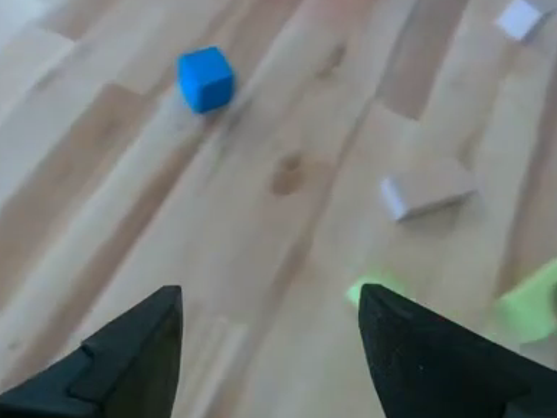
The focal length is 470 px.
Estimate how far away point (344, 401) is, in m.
0.270
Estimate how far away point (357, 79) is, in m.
0.375
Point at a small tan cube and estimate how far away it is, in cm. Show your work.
Location: (422, 189)
Edges: (421, 168), (435, 209)
Apparent size = √((435 - 421)² + (209 - 168)²) = 43 px
Physical size ≈ 3.1 cm
Depth = focal length · physical size / apparent size = 470 · 3.1 / 43 = 33.9 cm
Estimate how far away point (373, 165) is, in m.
0.341
